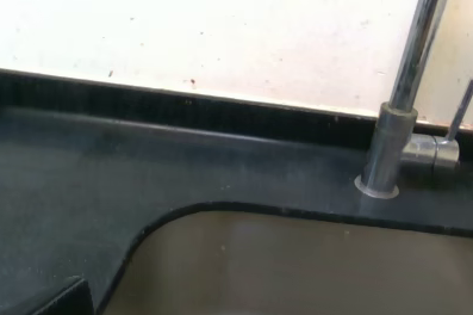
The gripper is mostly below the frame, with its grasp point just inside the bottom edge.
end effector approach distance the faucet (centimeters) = 28.9
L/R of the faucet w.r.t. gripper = right
